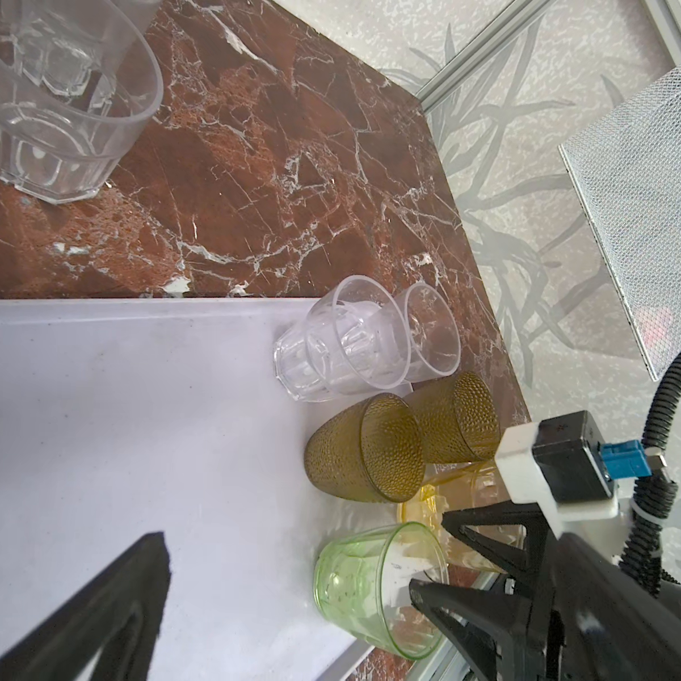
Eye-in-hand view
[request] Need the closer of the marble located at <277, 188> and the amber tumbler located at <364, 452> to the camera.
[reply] The amber tumbler.
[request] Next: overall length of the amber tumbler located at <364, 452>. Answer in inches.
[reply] Approx. 3.6 inches.
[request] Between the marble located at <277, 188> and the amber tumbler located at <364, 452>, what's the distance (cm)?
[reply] Approx. 27.1 centimeters.
